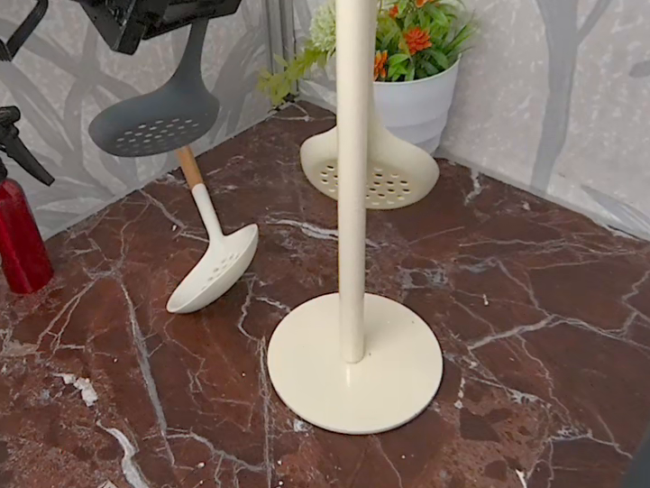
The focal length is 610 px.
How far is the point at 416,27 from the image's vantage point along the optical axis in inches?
24.56

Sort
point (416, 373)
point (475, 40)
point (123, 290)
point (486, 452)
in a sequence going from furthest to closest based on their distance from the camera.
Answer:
point (475, 40), point (123, 290), point (416, 373), point (486, 452)

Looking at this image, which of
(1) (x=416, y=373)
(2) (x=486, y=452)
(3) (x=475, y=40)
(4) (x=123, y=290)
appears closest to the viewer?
(2) (x=486, y=452)

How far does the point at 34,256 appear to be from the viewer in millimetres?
575

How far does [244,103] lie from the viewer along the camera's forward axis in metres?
0.898

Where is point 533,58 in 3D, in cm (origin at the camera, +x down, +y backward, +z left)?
(-17.5, -65.7, -20.1)

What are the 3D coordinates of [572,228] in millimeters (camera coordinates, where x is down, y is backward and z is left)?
(-14, -638, -230)

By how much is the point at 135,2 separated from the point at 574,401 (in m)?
0.402

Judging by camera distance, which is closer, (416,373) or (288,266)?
(416,373)

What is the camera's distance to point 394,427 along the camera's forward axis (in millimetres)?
469

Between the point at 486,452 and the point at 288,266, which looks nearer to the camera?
the point at 486,452

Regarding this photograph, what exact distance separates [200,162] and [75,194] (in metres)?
0.170

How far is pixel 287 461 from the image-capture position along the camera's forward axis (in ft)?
1.469

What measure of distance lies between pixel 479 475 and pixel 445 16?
390 millimetres

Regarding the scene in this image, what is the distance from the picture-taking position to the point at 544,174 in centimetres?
70.6

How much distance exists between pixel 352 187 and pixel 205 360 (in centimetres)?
20.8

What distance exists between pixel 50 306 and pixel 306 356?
264 mm

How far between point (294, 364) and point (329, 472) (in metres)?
0.093

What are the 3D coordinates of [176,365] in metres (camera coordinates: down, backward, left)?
(0.098, -0.513, 0.132)

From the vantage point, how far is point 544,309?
0.557 metres

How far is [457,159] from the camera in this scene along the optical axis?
2.482 feet

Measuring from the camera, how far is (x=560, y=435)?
46.7cm

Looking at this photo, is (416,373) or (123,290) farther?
(123,290)
